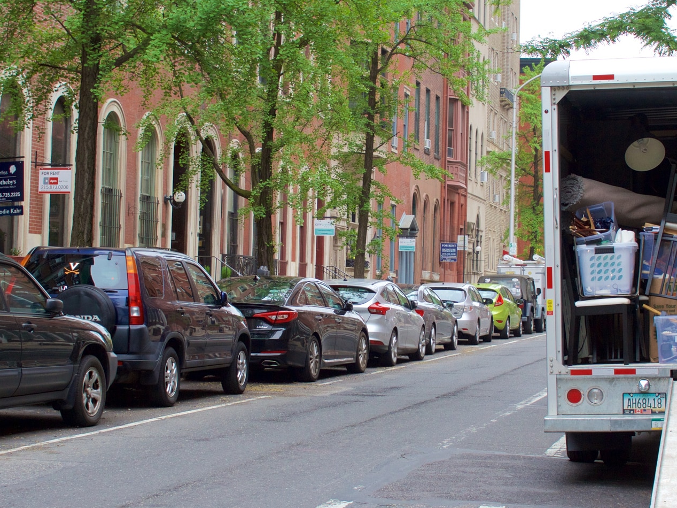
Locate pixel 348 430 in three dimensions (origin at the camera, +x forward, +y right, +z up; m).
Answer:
(12.74, 0.10, -1.79)

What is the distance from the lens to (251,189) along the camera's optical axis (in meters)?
32.8

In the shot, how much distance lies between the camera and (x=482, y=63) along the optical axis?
3504 centimetres

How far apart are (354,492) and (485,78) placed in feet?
95.4

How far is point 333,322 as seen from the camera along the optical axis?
64.2 ft

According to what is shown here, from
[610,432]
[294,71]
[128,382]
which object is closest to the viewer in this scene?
[610,432]

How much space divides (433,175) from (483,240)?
38386 millimetres

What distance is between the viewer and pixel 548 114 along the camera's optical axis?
9.32 m

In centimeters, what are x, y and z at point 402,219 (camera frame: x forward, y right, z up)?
(4581, 237, 127)

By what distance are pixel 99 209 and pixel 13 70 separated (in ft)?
21.5

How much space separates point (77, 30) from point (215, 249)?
15767 millimetres

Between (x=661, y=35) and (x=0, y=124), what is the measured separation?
11695 mm

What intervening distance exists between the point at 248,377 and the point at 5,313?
712 centimetres

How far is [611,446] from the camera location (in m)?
10.1

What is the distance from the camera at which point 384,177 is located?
1893 inches

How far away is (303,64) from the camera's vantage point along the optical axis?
22.3 m

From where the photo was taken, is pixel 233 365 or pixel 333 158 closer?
pixel 233 365

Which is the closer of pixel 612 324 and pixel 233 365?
pixel 612 324

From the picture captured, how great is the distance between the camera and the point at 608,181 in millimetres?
11127

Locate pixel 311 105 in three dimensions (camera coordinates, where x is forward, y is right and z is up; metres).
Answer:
(26.04, -0.56, 3.11)

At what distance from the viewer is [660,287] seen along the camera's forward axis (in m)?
9.93

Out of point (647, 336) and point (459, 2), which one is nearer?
point (647, 336)

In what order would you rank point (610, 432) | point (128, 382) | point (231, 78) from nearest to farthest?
point (610, 432) < point (128, 382) < point (231, 78)
